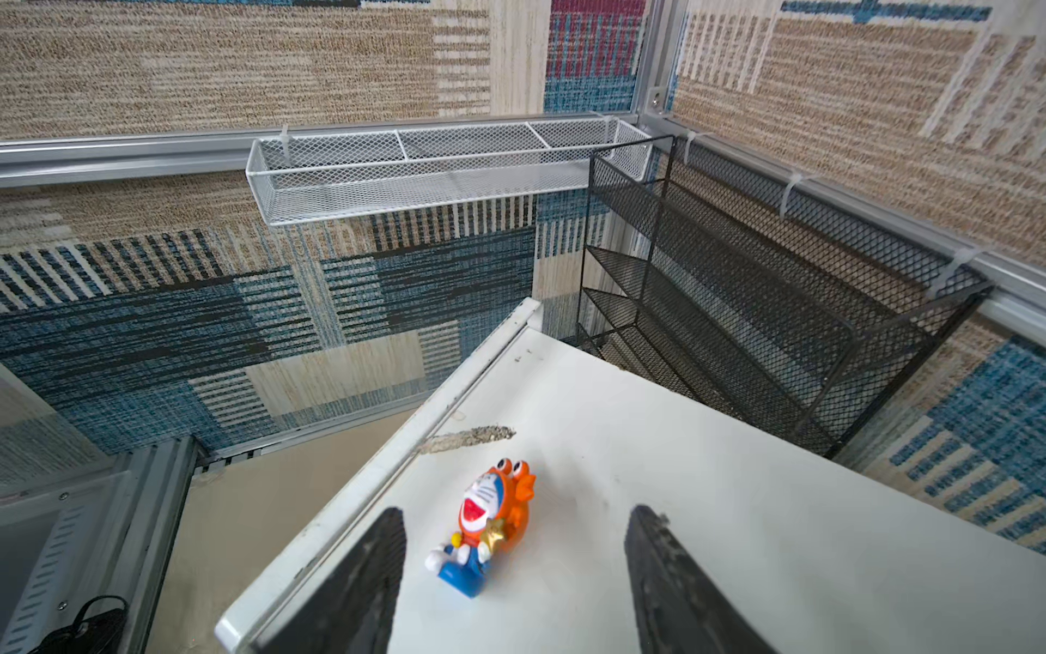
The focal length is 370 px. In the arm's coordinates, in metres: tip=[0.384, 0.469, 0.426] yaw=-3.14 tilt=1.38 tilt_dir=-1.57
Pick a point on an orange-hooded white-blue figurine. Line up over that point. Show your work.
Orange-hooded white-blue figurine: pixel (496, 512)
Spot straight below the gripper: (505, 626)
Gap right in the image ≈ -0.005 m
Gap up in the image ≈ 0.027 m
Image right, in the arm's axes = (cos(yaw), sin(yaw)) = (cos(-3.14), sin(-3.14)) = (-1.000, -0.002)
Image up, in the arm's axes = (-sin(yaw), cos(yaw)) = (0.002, -1.000)
Move = gap right * image right + gap up * image up = -0.005 * (-1.000, -0.002) + 0.027 * (0.002, -1.000) = (0.005, -0.027) m
New position = tip + move = (0.384, 0.469) + (0.005, -0.027) = (0.389, 0.442) m
Length of the move = sqrt(0.005^2 + (-0.027)^2) = 0.027 m
Lined up to begin with (within 0.02 m)? 0.027 >= 0.02, so no
